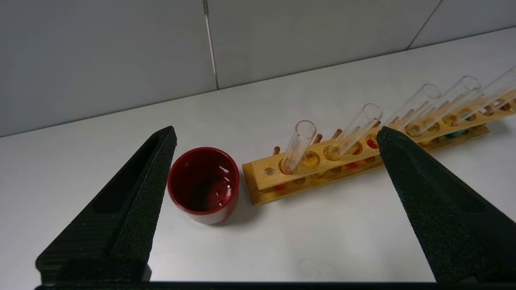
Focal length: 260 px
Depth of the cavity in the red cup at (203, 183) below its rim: 79 mm
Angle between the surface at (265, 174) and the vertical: 86°
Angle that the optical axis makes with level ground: 64°
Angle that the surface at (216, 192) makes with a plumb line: 77°
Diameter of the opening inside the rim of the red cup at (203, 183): 73 mm
